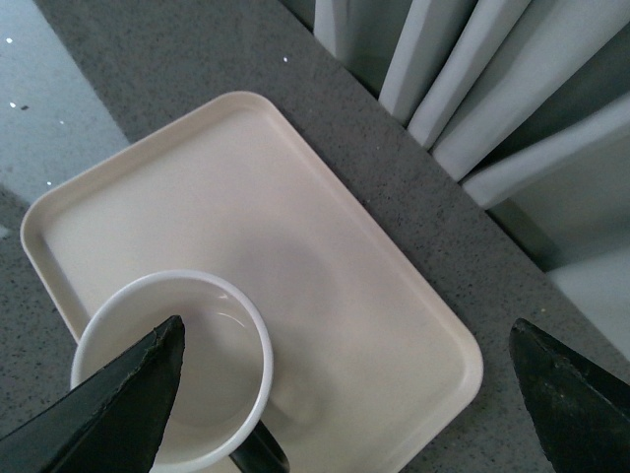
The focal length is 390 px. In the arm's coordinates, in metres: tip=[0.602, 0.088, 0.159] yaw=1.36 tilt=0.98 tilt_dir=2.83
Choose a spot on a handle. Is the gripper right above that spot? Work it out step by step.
Handle: pixel (259, 453)
Where the gripper would land: (284, 390)
Error right in the image ≈ -0.017 m
Error up in the image ≈ -0.035 m
Image right, in the arm's axes = (cos(yaw), sin(yaw)) = (cos(1.36), sin(1.36)) = (0.209, 0.978)
Image up, in the arm's axes = (-sin(yaw), cos(yaw)) = (-0.978, 0.209)
Move = error right * image right + error up * image up = -0.017 * (0.209, 0.978) + (-0.035) * (-0.978, 0.209) = (0.031, -0.024) m
Goal = tip + move = (0.602, 0.088) + (0.031, -0.024) = (0.633, 0.064) m
Distance to move = sqrt(0.031^2 + (-0.024)^2) = 0.039 m
Lined up (within 0.02 m)? 0.039 >= 0.02, so no
